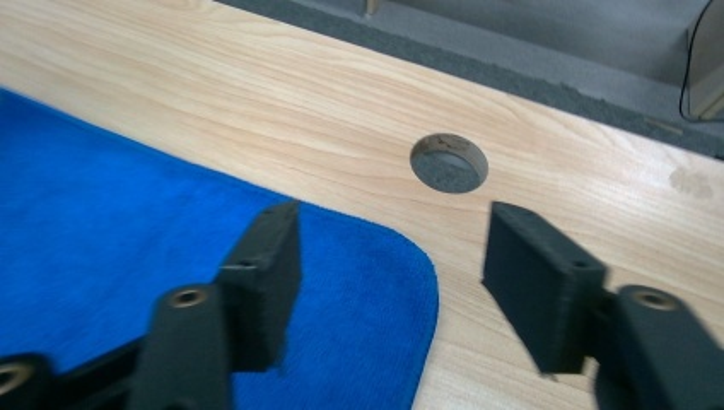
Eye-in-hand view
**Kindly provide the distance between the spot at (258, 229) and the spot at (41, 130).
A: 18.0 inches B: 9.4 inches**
B

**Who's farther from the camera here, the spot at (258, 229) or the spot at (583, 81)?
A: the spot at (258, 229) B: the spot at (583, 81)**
B

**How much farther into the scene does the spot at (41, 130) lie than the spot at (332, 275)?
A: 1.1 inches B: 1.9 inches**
B

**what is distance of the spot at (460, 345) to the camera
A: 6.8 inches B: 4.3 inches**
A

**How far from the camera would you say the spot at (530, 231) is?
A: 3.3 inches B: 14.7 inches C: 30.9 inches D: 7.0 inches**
A

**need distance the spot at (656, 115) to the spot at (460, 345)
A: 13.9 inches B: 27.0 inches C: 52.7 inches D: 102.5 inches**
C

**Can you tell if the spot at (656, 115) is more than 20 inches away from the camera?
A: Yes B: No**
A

